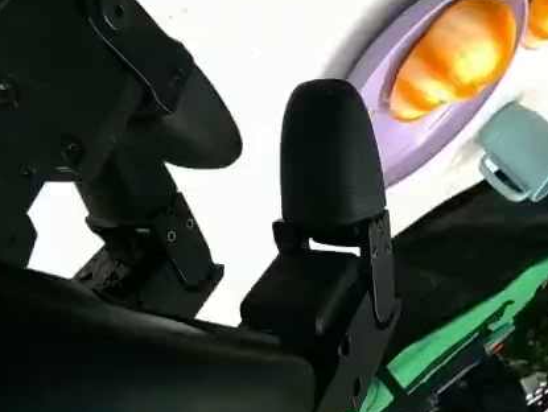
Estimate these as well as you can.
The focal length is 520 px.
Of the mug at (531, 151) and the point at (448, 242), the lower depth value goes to the mug at (531, 151).
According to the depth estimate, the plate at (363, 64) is 319 millimetres from the camera.
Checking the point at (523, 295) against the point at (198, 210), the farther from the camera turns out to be the point at (523, 295).
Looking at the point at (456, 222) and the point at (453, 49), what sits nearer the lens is the point at (453, 49).
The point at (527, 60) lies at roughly 510 millimetres from the camera.
